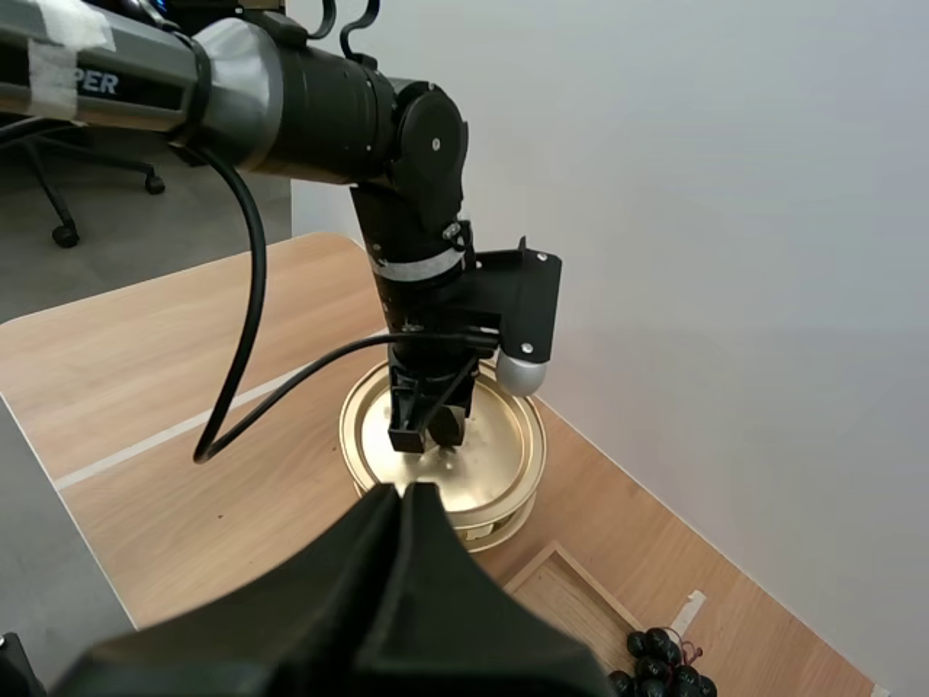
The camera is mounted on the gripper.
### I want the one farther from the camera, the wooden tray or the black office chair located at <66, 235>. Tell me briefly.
It's the black office chair.

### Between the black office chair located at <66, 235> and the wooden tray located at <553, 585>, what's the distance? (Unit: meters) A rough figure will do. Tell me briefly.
They're about 1.81 m apart.

